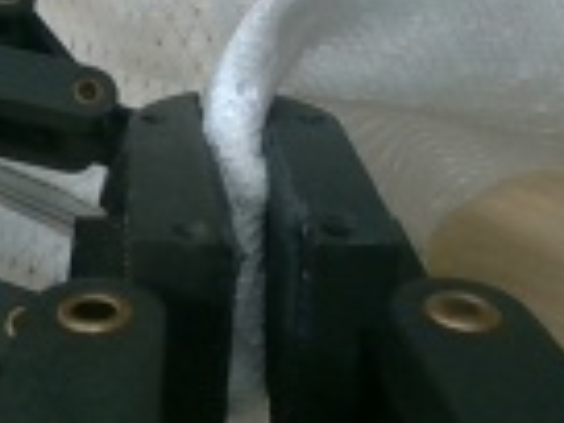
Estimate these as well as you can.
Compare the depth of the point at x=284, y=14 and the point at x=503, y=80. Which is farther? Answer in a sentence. Comparing the point at x=284, y=14 with the point at x=503, y=80, the object at greater depth is the point at x=503, y=80.
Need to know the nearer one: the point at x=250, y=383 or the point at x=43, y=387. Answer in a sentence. Comparing the point at x=250, y=383 and the point at x=43, y=387, the smaller distance from the camera belongs to the point at x=43, y=387.
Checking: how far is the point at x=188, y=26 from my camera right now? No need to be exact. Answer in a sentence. Relative to the camera, the point at x=188, y=26 sits at a depth of 228 mm.
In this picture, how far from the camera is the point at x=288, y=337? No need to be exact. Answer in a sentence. The point at x=288, y=337 appears at a camera distance of 82 mm.
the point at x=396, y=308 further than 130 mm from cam no
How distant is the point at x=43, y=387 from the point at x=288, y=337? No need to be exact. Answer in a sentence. The vector from the point at x=288, y=337 to the point at x=43, y=387 has a length of 26 mm.
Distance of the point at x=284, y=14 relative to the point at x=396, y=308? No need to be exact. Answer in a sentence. The estimated distance from the point at x=284, y=14 to the point at x=396, y=308 is 55 mm.
